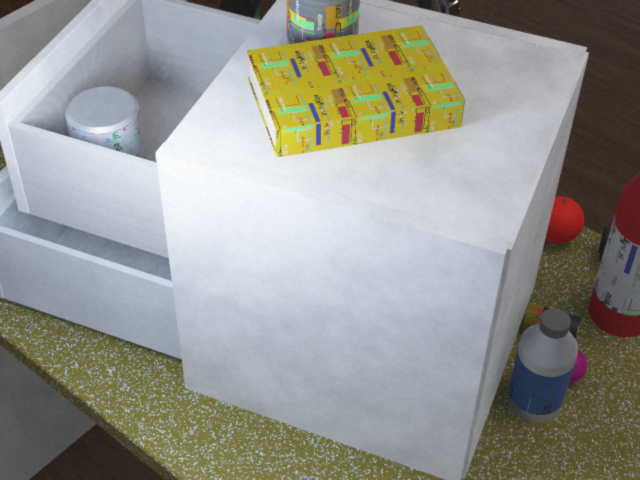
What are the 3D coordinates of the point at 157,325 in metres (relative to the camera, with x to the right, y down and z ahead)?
(-0.179, 0.094, 1.180)

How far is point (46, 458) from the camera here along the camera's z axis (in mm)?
2034

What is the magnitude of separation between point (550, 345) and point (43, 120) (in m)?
0.565

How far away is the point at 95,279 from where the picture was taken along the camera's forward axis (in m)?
1.166

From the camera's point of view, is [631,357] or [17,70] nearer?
[631,357]

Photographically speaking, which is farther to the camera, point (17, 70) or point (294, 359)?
point (17, 70)

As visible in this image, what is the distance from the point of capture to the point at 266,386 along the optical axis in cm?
113.3

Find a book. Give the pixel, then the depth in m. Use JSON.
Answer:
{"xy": [353, 90], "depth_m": 0.965}

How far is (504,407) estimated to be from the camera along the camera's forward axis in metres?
1.186

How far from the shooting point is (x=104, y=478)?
79.75 inches

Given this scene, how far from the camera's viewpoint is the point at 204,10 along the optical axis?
1.188 meters

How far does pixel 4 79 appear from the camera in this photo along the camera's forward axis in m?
1.495

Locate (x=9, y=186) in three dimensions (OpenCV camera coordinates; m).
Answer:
(-0.350, -0.060, 1.208)

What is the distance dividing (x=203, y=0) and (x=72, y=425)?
1540 mm

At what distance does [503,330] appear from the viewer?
3.421ft

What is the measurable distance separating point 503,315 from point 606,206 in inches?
65.63

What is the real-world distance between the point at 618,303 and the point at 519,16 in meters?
2.048
